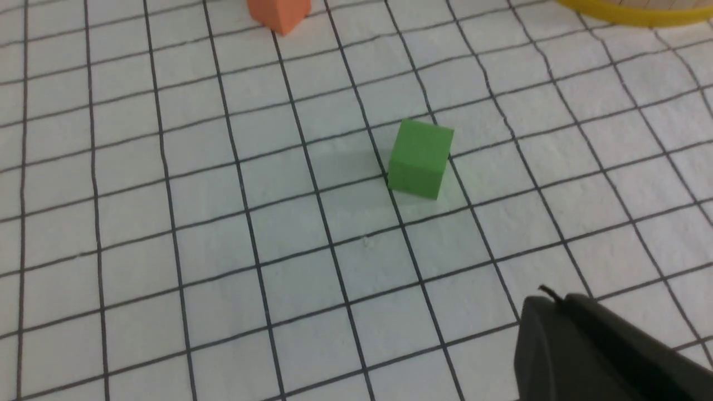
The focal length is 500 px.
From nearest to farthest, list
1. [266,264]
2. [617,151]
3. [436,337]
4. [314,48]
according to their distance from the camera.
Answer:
[436,337], [266,264], [617,151], [314,48]

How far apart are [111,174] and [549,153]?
30.4 cm

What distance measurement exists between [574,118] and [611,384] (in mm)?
311

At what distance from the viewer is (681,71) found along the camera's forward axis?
0.376 metres

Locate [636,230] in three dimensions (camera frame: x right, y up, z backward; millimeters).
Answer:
(177, -15, -322)

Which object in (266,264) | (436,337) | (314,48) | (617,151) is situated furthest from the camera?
(314,48)

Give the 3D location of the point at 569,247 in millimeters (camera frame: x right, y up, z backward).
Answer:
(131, -25, -317)

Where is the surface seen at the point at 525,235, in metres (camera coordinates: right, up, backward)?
(0.105, -0.018, -0.322)

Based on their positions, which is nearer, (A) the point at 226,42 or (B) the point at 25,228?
(B) the point at 25,228

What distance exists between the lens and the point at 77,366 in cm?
29.3

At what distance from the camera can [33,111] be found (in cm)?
37.9

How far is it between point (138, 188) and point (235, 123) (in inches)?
3.15

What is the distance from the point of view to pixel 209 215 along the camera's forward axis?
335 millimetres

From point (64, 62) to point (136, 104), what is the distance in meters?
0.079

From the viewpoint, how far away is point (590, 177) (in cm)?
33.9

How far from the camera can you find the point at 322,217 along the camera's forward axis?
0.332 m

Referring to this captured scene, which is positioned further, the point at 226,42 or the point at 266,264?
the point at 226,42

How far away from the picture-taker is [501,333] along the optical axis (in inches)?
11.58

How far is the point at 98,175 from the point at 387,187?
20.2 cm

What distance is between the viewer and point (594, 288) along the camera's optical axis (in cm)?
30.4

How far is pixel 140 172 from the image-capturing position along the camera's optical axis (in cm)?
35.2

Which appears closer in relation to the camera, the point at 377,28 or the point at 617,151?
the point at 617,151
